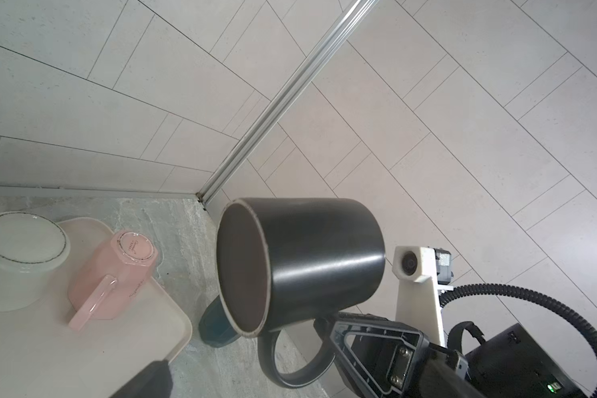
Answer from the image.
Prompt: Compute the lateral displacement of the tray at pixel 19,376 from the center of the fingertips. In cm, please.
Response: 30.3 cm left, approximately.

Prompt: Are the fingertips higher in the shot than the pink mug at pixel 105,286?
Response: No.

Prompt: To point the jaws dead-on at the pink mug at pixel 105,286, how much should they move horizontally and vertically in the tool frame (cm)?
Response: The alignment correction needed for the pink mug at pixel 105,286 in the gripper frame is 24.7 cm left and 14.1 cm down.

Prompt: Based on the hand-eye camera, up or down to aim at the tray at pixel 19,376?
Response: In the picture, down.

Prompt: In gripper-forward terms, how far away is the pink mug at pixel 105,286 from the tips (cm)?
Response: About 20.7 cm, forward only.

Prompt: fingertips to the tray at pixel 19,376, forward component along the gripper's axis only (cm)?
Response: 12.4 cm forward.

